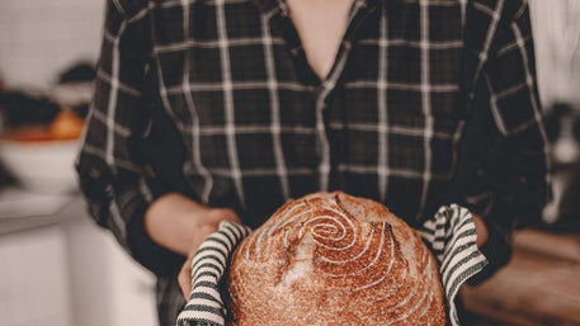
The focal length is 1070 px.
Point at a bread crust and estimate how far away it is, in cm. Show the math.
Pixel: (335, 288)
Endpoints: (229, 278), (442, 298)
Size in the image = √((442 − 229)² + (298 − 278)²) = 214 px
Actual size ≈ 21.5 cm
Depth = focal length × actual size / size in the image = 1070 × 21.5 / 214 = 107.5 cm
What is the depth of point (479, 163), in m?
1.379
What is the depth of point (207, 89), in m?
1.304
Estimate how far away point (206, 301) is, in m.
1.059
